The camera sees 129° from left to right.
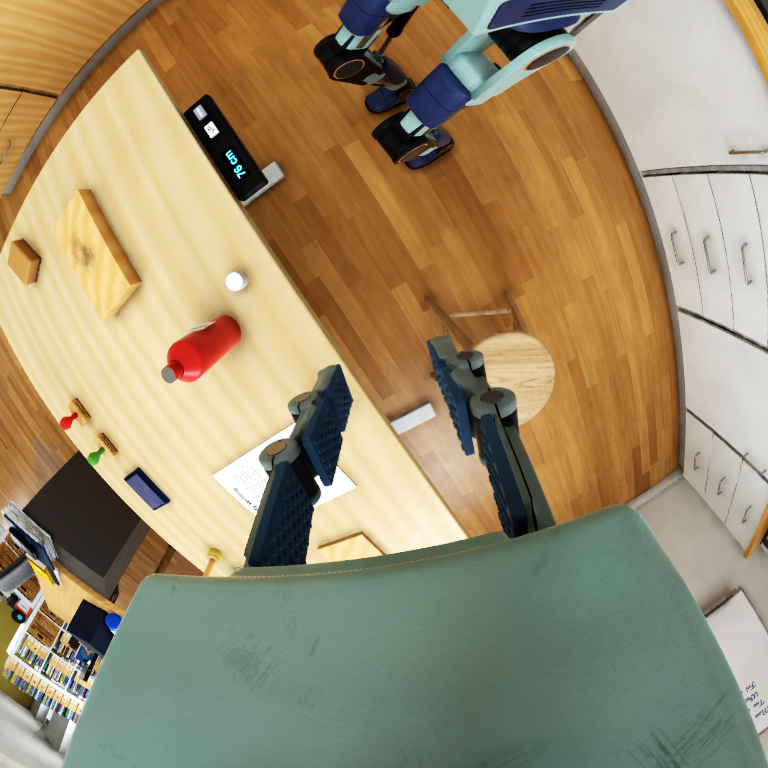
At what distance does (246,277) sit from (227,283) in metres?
0.029

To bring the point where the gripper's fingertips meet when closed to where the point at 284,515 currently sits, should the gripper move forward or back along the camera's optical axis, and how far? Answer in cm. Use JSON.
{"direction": "back", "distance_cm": 7.5}

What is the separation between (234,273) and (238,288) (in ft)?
0.073

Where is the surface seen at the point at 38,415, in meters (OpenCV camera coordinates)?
(-2.369, 0.216, 1.467)

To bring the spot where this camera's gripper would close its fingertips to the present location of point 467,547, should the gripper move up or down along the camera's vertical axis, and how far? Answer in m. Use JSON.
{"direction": "down", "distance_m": 0.024}

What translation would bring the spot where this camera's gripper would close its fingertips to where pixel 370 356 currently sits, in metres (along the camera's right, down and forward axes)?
(-0.055, -0.108, 1.143)

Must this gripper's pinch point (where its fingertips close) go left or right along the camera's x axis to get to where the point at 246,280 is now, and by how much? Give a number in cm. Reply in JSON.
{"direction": "left", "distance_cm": 20.0}

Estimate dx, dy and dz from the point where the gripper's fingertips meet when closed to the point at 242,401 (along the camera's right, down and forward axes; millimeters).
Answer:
(-240, 28, 367)

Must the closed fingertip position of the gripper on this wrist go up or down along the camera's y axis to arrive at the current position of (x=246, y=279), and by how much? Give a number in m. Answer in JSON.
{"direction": "up", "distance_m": 0.151}

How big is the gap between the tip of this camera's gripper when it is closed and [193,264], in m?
0.436

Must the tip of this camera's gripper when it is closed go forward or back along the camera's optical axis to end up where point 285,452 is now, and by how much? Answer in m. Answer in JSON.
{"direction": "back", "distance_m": 0.055}

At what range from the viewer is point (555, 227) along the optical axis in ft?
3.557

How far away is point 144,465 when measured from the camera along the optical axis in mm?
609

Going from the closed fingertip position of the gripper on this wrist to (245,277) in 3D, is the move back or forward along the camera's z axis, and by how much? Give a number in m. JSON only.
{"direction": "forward", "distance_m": 0.272}

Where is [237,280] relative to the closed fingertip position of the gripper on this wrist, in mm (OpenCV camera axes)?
(-207, -147, 261)

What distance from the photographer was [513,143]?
37.58 inches

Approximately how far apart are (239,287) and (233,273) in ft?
0.072

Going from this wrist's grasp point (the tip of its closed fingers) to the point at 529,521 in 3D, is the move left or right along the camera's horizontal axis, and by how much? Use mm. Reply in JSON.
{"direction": "right", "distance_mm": 30}

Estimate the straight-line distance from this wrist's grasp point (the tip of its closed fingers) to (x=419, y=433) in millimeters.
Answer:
1320

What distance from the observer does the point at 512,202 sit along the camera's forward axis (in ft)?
3.457
